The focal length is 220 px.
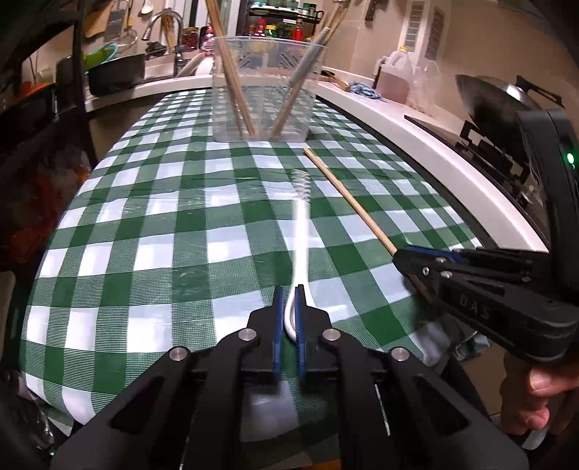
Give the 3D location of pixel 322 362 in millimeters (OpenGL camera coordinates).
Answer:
(12, -46, -70)

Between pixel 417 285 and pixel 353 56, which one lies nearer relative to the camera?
pixel 417 285

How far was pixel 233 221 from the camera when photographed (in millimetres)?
177

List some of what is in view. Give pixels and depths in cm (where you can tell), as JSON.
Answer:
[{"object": "white straw brush", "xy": [301, 224], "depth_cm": 18.5}, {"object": "clear plastic container", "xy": [266, 90]}]

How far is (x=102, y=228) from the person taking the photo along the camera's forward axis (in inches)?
5.80

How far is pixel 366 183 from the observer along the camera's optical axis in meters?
0.252

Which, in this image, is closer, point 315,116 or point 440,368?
point 440,368

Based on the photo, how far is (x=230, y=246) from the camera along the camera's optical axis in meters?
0.158

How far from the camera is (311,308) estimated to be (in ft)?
0.348

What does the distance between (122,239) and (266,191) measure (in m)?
0.141

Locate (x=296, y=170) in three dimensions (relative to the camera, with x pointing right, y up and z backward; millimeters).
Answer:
(7, 73, -247)

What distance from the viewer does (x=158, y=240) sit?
0.496ft

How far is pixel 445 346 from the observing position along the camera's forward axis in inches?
4.62

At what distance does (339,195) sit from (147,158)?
246 millimetres

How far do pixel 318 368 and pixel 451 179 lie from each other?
0.308 meters

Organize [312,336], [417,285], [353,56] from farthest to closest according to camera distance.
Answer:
[353,56] → [417,285] → [312,336]

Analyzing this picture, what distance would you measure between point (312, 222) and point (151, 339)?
151 millimetres

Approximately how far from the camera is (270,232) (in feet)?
0.568
